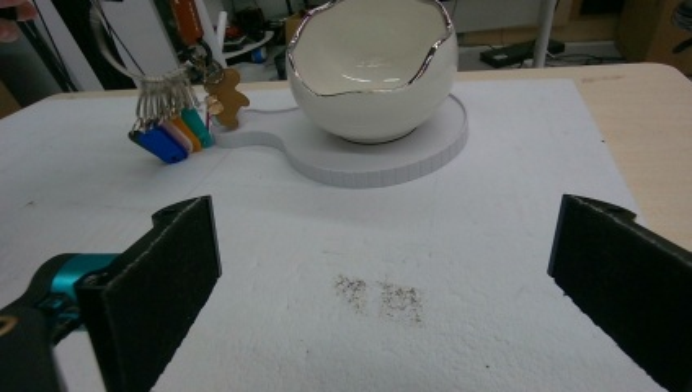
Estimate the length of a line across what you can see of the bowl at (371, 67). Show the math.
Physical size ≈ 12.3 cm
Opposite edges: (288, 71), (454, 71)
Apparent size = 454 − 288 = 166 px
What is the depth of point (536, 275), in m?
0.190
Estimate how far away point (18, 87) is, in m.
1.804
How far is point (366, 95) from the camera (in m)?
0.237
